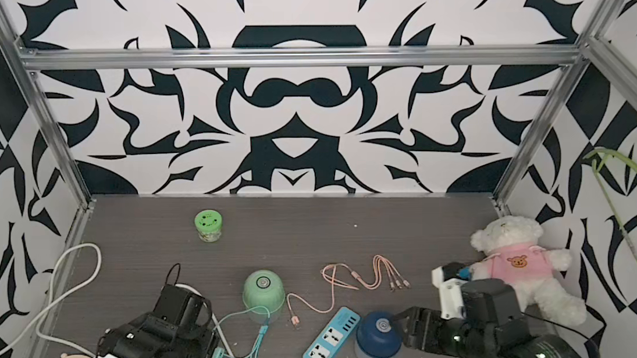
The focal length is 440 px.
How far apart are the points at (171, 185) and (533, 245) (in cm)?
93.0
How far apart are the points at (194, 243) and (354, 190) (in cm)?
47.9
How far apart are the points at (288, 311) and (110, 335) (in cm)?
47.7
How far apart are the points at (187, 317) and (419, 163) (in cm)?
82.8
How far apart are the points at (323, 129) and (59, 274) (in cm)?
76.4
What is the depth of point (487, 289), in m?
0.570
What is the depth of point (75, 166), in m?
1.171
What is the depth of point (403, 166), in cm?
120.0
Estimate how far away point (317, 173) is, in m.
1.214
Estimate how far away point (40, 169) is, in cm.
104.9
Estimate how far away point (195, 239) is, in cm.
111.6
